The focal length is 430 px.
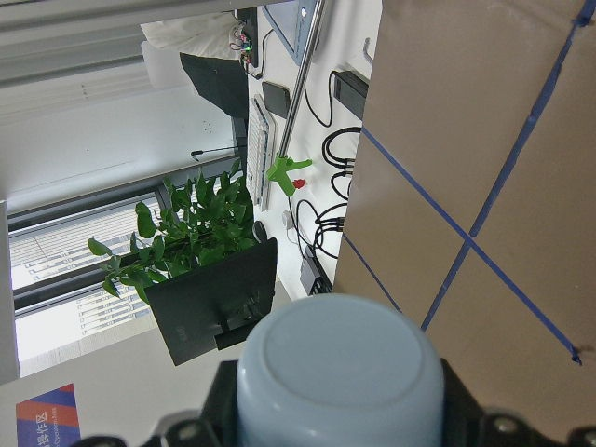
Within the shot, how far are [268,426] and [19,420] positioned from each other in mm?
2803

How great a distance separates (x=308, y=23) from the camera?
2.529 feet

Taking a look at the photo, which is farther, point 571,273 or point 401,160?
point 401,160

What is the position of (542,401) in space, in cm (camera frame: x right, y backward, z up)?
(27.0, -48.1, -19.9)

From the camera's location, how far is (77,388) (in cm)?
238.5

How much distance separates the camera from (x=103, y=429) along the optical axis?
2.244 m

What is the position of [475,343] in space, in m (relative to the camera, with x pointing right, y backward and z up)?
(0.226, -0.557, -0.154)

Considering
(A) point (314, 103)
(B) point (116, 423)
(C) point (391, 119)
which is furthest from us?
(B) point (116, 423)

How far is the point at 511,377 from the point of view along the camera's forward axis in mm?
514

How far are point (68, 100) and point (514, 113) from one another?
3.466 m

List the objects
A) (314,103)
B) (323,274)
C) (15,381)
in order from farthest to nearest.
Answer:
(15,381)
(323,274)
(314,103)

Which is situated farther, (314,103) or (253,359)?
(314,103)

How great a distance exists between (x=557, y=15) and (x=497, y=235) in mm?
218

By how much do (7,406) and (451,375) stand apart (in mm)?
2877

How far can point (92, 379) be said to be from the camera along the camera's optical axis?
7.944ft

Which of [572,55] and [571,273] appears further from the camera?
[571,273]

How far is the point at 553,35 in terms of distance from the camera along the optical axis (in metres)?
0.340

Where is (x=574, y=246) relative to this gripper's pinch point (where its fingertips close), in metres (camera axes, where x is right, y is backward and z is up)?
(0.232, -0.223, 0.037)

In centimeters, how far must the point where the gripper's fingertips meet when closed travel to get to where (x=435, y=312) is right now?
50.0

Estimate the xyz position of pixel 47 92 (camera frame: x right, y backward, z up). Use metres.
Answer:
(-1.810, -3.088, 0.937)

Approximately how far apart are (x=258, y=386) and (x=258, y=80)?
3.825 ft

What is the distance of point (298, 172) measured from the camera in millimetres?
1123

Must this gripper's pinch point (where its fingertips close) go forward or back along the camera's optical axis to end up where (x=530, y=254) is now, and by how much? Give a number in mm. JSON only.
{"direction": "forward", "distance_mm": 271}

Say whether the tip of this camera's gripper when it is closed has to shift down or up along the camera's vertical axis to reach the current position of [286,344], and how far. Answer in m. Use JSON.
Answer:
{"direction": "up", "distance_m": 0.024}

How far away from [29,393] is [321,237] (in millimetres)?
2220

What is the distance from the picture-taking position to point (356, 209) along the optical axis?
739 millimetres

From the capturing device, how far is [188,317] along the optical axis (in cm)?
107.0
